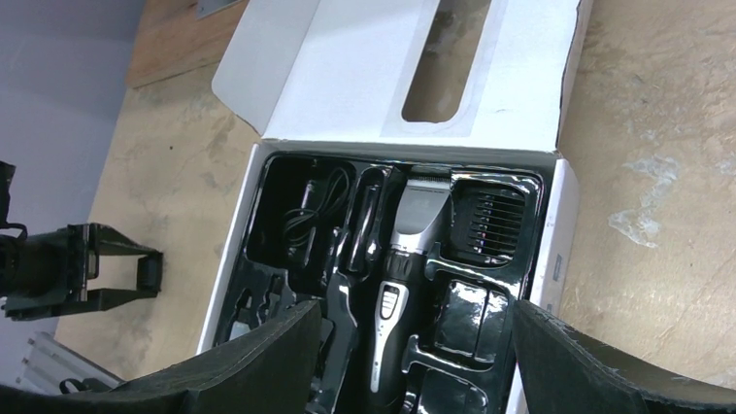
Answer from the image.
The gripper won't move. Which way, right or left in this image, does the black comb attachment near (490,219) have to travel to get in line with it?
=> Left.
From the clipper near (400,277) to the black comb attachment near (490,219): what is the 3D move in camera-relative left/right, up/down and forward/back? Use cm.
=> 5.7 centimetres right, 3.8 centimetres up, 2.4 centimetres back.
